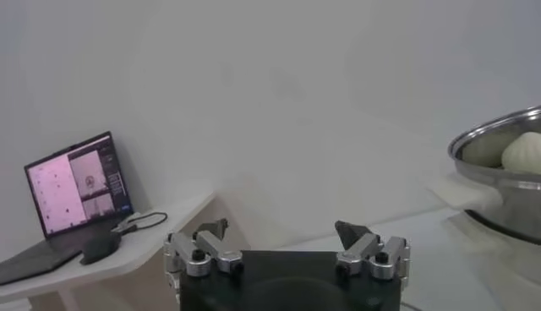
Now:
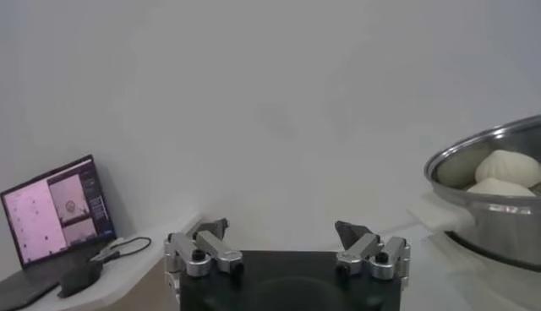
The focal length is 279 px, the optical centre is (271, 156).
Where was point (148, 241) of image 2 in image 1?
[164, 216]
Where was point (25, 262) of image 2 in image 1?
[48, 232]
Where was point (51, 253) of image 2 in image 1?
[72, 225]
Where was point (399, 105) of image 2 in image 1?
[421, 86]
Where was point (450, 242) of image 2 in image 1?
[472, 222]
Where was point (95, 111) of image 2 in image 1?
[113, 88]
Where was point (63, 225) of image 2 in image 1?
[83, 199]
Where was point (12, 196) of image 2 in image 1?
[35, 170]
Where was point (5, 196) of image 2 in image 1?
[29, 169]
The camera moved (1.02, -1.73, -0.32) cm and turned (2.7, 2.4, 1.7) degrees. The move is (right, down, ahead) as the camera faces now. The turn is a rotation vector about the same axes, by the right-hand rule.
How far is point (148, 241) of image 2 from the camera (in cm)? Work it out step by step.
Match in image 1: (164, 216)
Lens distortion: small
Corrected for the turn = (164, 216) rotated by (-2.7, -2.4, -1.7) degrees = (151, 235)
Disparity in y = 235 - 241 = -6 px, too small to triangulate
Depth by eye: about 66.1 cm
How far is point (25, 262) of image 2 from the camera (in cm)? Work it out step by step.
Match in image 1: (48, 232)
Lens distortion: small
Corrected for the turn = (48, 232) rotated by (-2.7, -2.4, -1.7) degrees = (27, 256)
Disparity in y = 256 - 262 = -6 px, too small to triangulate
Depth by eye: about 86.1 cm
